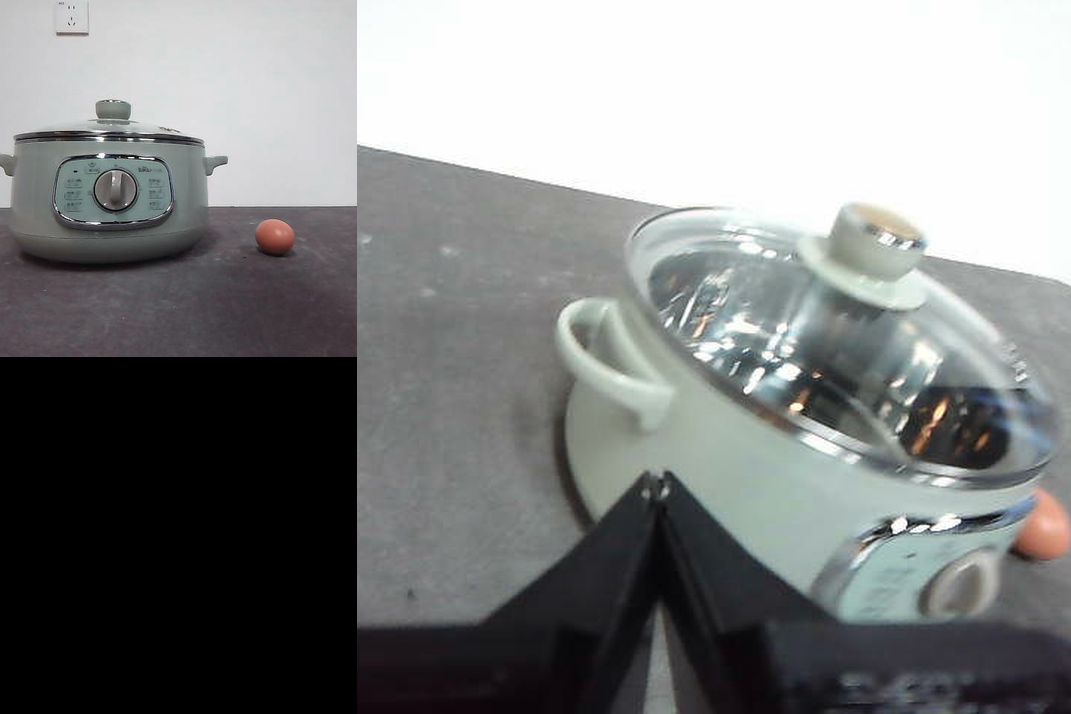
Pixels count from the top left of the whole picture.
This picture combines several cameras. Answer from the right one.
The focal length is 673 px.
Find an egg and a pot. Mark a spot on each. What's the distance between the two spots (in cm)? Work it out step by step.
Egg: pixel (1044, 526), depth ≈ 45.5 cm
Pot: pixel (765, 477), depth ≈ 27.3 cm
Difference across the image ≈ 22.6 cm
Depth difference = 45.5 − 27.3 = 18.2 cm
Total distance = √(difference across the image² + depth difference²) = √(22.6² + 18.2²) = 29.0 cm
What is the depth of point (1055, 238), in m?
1.002
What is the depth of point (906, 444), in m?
0.429
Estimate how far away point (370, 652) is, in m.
0.055
